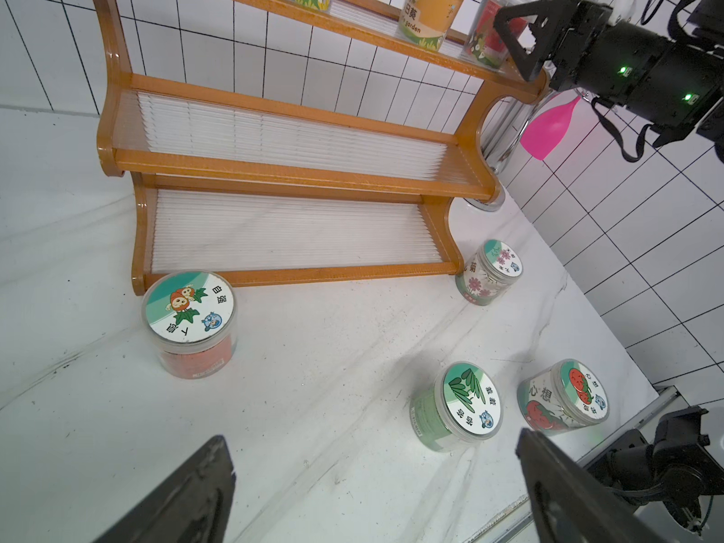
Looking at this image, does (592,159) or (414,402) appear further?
(592,159)

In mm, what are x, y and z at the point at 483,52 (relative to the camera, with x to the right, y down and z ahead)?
(144, -242, 359)

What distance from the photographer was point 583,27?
0.25 meters

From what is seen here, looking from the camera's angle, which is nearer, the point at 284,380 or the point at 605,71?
the point at 605,71

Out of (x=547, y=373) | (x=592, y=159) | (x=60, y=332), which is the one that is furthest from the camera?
(x=592, y=159)

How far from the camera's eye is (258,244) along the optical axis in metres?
0.46

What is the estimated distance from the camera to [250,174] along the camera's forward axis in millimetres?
338

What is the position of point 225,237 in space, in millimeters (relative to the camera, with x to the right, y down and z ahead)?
(-198, -45, 448)

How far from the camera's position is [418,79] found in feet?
2.30

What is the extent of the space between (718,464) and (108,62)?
74.5cm

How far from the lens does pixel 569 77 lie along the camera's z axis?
0.886 feet

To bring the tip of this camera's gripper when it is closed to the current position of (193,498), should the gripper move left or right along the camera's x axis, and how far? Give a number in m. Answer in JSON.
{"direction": "left", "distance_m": 0.046}

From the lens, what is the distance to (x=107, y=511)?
0.874 feet

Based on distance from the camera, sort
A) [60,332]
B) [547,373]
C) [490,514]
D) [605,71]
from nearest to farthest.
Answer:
[605,71] < [60,332] < [490,514] < [547,373]

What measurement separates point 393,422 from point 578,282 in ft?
2.08

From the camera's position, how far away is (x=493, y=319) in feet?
1.78

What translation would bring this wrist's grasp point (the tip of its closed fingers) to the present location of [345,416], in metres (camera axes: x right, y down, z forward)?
(-0.022, 0.115, 0.277)

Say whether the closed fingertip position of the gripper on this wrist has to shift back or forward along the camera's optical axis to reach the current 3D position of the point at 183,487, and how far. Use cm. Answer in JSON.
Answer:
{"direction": "back", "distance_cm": 1.9}

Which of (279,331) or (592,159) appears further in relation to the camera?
(592,159)

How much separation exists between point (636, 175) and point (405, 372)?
63.8 cm

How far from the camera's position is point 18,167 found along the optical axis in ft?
1.33

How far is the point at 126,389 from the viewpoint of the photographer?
315mm

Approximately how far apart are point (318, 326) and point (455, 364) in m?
0.18

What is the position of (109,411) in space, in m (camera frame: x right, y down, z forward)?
(-0.245, 0.128, 0.302)

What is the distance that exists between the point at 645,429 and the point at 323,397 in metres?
0.57

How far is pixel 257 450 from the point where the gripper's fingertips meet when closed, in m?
0.28

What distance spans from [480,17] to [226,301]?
1.333 feet
